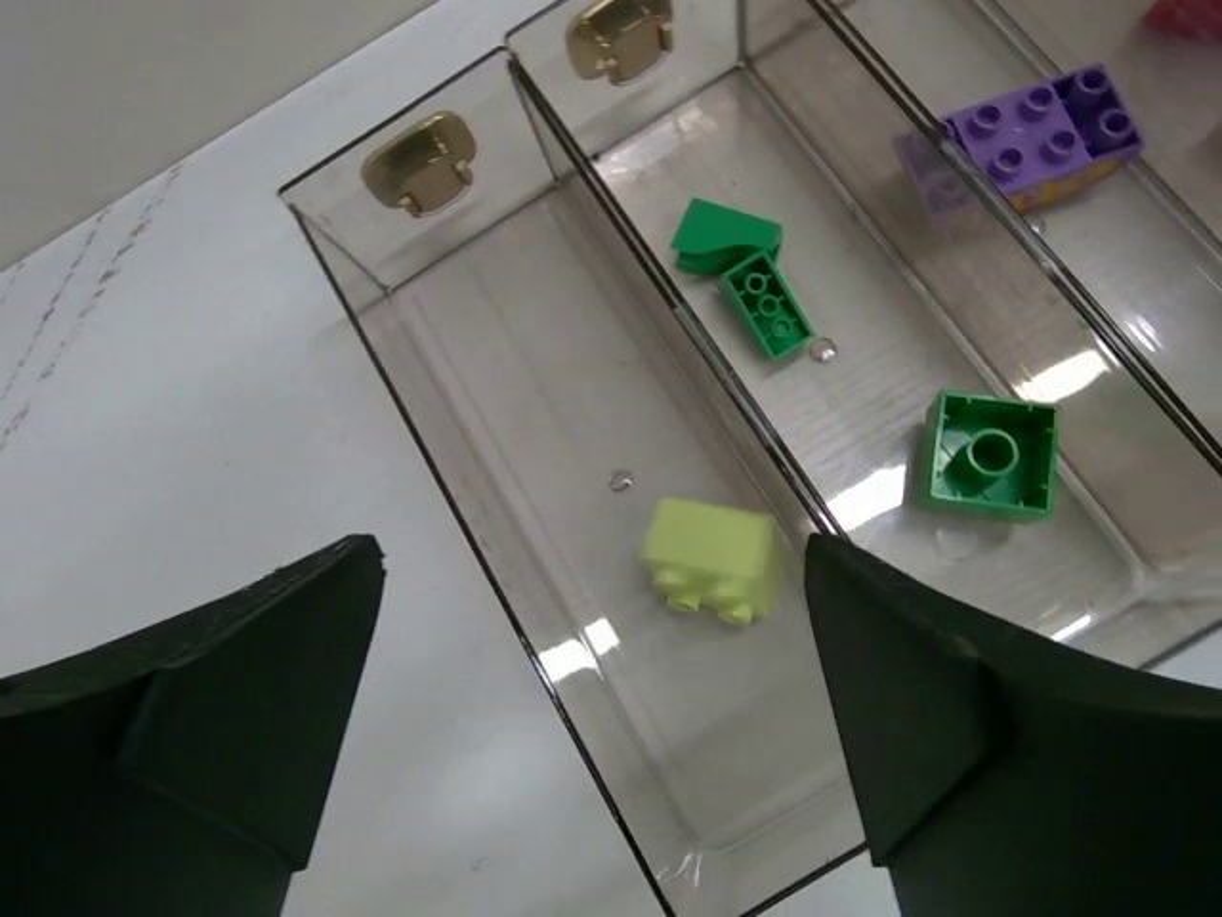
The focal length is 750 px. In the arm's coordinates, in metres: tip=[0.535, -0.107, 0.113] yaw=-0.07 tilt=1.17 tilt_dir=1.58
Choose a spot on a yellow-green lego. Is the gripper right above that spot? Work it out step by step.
Yellow-green lego: pixel (711, 554)
Where the gripper would land: (651, 596)
Error right in the picture ≈ 0.021 m
Error up in the picture ≈ 0.009 m
Picture right, in the arm's axes = (cos(yaw), sin(yaw)) = (cos(-0.07), sin(-0.07)) = (0.998, -0.070)
Picture up, in the arm's axes = (-sin(yaw), cos(yaw)) = (0.070, 0.998)
Move = error right × picture right + error up × picture up = 0.021 × (0.998, -0.070) + 0.009 × (0.070, 0.998) = (0.022, 0.008) m
Goal = tip + move = (0.535, -0.107) + (0.022, 0.008) = (0.557, -0.099) m
Length of the move = √(0.022² + 0.008²) = 0.023 m
Lined up (within 0.02 m)? 0.023 ≥ 0.02, so no
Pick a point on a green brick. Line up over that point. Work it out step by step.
Green brick: pixel (990, 447)
Where the gripper would land: (651, 596)
Error right in the picture ≈ 0.101 m
Error up in the picture ≈ 0.037 m
Picture right, in the arm's axes = (cos(yaw), sin(yaw)) = (cos(-0.07), sin(-0.07)) = (0.998, -0.070)
Picture up, in the arm's axes = (-sin(yaw), cos(yaw)) = (0.070, 0.998)
Move = error right × picture right + error up × picture up = 0.101 × (0.998, -0.070) + 0.037 × (0.070, 0.998) = (0.103, 0.030) m
Goal = tip + move = (0.535, -0.107) + (0.103, 0.030) = (0.638, -0.077) m
Length of the move = √(0.103² + 0.030²) = 0.107 m
Lined up before the move (within 0.02 m)? 0.107 ≥ 0.02, so no
